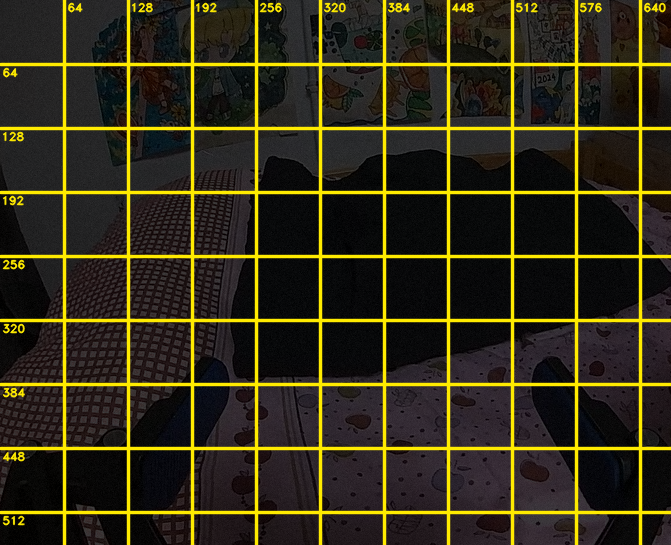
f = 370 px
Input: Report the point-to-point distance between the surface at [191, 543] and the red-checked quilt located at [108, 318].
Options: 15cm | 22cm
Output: 22cm
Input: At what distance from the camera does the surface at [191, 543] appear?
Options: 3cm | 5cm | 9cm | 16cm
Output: 16cm
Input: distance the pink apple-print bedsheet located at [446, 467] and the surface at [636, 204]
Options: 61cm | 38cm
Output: 61cm
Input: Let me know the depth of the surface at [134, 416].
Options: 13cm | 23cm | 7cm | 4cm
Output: 23cm
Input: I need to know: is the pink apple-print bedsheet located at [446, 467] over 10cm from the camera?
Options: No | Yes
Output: Yes
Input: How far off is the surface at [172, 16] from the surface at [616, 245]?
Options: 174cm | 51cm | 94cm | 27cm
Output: 94cm
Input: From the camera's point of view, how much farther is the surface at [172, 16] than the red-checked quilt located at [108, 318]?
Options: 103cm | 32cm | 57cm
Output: 32cm
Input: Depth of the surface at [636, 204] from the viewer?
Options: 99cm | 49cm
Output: 49cm
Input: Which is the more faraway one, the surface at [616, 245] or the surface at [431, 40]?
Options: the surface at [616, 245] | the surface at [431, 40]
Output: the surface at [431, 40]
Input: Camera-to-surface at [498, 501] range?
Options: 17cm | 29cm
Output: 17cm
